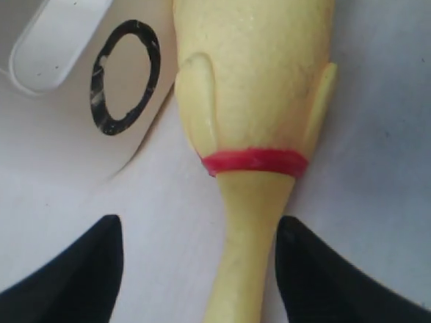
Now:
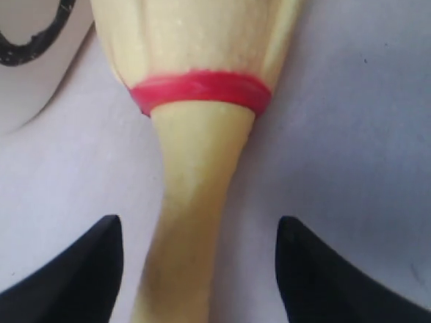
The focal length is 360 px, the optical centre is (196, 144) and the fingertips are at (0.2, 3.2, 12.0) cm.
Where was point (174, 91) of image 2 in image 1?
[235, 163]
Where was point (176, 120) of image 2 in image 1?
[236, 183]
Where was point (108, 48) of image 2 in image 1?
[187, 128]
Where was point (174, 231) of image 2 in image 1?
[232, 267]
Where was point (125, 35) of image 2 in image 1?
[201, 121]
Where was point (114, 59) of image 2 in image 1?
[192, 137]
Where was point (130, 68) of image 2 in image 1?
[203, 144]
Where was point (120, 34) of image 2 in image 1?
[197, 120]
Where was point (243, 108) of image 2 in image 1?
[286, 175]
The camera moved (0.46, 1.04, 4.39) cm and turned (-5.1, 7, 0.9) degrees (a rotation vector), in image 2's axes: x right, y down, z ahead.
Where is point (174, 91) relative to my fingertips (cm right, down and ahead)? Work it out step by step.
Same point in image 1: (235, 163)
Lens distortion: small
Corrected for the turn = (235, 163) rotated by (5.1, -7, -0.9) degrees = (191, 131)
Disparity in y = 131 - 91 = 40 px
Pixels from centre = 131 - 144 = -13 px
Depth = (focal length * move down - pixels from centre * move ahead) / disparity = (360 * 1.04 - (-13) * 4.39) / 40 = (374.4 - (-57.07)) / 40 = 431.47 / 40 = 10.8 cm
Right of the camera = (x - centre x) * depth / focal length = (174 - 196) * 10.8 / 360 = -0.7 cm
Down from the camera = (y - centre y) * depth / focal length = (91 - 144) * 10.8 / 360 = -1.6 cm
Offset = (right, down, depth) - fingertips = (-0.7, -1.6, 10.8) - (0.2, 3.2, 12.0) = (-0.9, -4.8, -1.2) cm
Is that point where the fingertips would close? no
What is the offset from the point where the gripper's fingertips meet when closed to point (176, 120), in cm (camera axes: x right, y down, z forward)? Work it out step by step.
Same point in image 1: (236, 183)
Lens distortion: small
Corrected for the turn = (236, 183) rotated by (5.1, -7, -0.9) degrees = (192, 150)
Disparity in y = 150 - 120 = 30 px
Pixels from centre = 150 - 144 = 6 px
Depth = (focal length * move down - pixels from centre * move ahead) / disparity = (360 * 1.04 - 6 * 4.39) / 30 = (374.4 - 26.34) / 30 = 348.06 / 30 = 11.6 cm
Right of the camera = (x - centre x) * depth / focal length = (176 - 196) * 11.6 / 360 = -0.6 cm
Down from the camera = (y - centre y) * depth / focal length = (120 - 144) * 11.6 / 360 = -0.8 cm
Offset = (right, down, depth) - fingertips = (-0.6, -0.8, 11.6) - (0.2, 3.2, 12.0) = (-0.8, -4.0, -0.4) cm
Is that point where the fingertips would close? no
